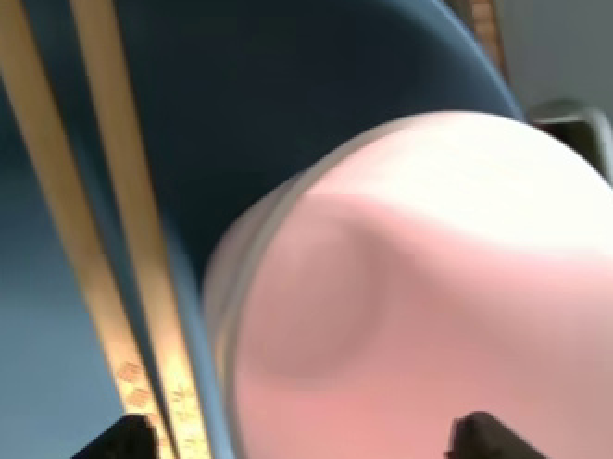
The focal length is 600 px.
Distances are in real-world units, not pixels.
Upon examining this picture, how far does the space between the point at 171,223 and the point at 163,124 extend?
0.085ft

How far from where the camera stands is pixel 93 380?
0.15m

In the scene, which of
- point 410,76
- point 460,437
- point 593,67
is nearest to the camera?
point 460,437

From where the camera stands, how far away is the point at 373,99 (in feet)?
0.51

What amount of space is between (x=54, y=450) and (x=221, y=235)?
7.0 centimetres

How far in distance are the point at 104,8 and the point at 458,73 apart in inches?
3.13

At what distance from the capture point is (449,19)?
134 mm

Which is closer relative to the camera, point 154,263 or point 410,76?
point 154,263

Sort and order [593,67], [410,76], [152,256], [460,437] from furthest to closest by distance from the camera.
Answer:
[593,67]
[410,76]
[152,256]
[460,437]

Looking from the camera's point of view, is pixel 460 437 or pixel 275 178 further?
pixel 275 178

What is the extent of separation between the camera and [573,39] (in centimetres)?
17.5

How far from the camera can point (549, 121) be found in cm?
18.9

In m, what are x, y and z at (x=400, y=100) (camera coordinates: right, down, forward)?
(0.024, -0.033, 0.153)

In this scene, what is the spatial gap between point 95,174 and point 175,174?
31 mm

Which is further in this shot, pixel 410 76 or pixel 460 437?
pixel 410 76

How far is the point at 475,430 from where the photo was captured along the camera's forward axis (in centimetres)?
8.6

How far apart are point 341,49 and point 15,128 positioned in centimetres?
8.3

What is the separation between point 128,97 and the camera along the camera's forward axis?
11.5cm

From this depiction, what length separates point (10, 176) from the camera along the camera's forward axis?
0.15 m

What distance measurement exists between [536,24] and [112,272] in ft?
0.48

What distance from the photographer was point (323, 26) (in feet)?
0.48

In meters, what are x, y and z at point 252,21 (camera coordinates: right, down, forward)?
(-0.013, -0.051, 0.147)

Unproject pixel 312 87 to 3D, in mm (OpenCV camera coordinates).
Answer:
(1, -37, 158)
